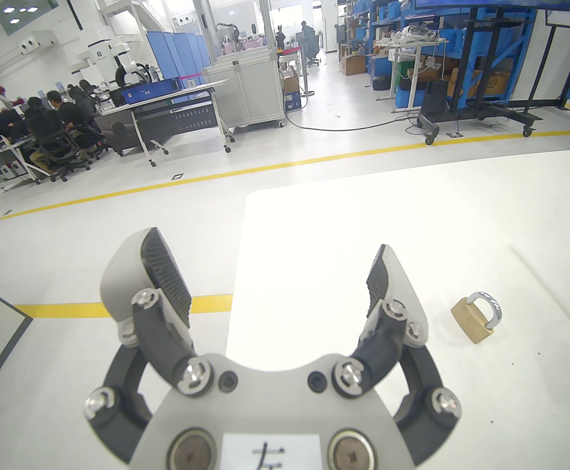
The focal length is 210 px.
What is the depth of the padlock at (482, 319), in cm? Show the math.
Physical size: about 4.3 cm
Edge pixels: (466, 297), (492, 332)
Size in pixels = sqrt((492 - 466)^2 + (332 - 297)^2) = 44 px
Distance = focal length * physical size / size in pixels = 210 * 4.3 / 44 = 20.5 cm
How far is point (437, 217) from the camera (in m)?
0.371
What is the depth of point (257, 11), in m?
2.412
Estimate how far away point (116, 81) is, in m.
2.917
